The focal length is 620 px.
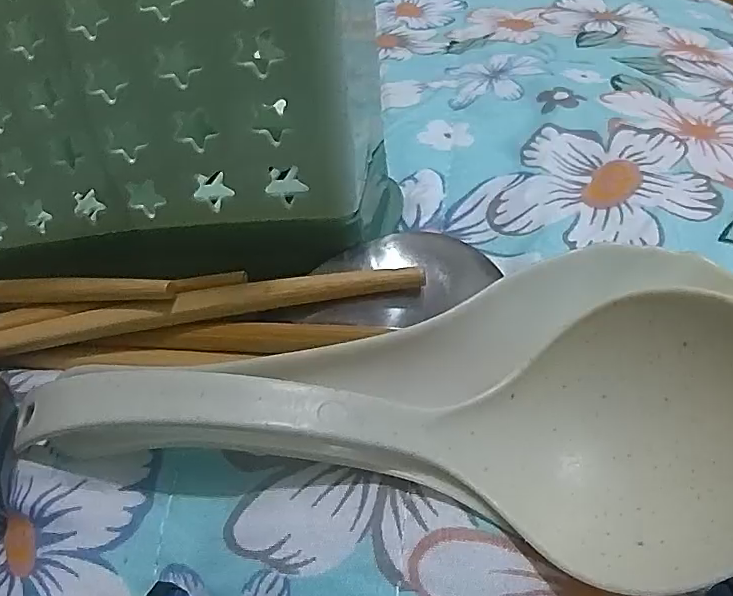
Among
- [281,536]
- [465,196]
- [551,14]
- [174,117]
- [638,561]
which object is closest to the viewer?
[638,561]

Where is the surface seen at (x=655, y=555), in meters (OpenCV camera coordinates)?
(0.044, 0.038, 0.080)

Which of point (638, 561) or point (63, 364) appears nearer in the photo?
point (638, 561)

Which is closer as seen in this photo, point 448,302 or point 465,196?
point 448,302

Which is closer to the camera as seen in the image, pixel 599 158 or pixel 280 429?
pixel 280 429

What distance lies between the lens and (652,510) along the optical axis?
8.5cm

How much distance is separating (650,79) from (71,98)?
214 mm

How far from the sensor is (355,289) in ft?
0.445

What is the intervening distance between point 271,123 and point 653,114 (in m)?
0.141

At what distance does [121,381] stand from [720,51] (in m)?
0.305

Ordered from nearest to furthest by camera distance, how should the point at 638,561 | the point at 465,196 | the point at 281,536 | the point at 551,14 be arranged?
the point at 638,561 → the point at 281,536 → the point at 465,196 → the point at 551,14

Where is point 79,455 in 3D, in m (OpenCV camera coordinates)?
(-0.064, 0.031, 0.122)

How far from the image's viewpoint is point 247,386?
0.105m

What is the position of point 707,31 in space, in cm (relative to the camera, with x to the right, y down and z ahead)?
(18.1, -16.1, 28.7)

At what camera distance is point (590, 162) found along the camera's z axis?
0.175 meters

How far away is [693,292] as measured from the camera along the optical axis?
0.087 metres

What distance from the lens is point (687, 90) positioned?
0.712 feet

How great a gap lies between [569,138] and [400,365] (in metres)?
0.115

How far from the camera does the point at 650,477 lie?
90mm

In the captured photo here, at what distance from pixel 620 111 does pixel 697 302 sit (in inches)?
5.32

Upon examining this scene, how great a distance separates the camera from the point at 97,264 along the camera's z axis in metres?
0.159

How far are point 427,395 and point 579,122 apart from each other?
131 millimetres

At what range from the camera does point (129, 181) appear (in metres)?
0.140
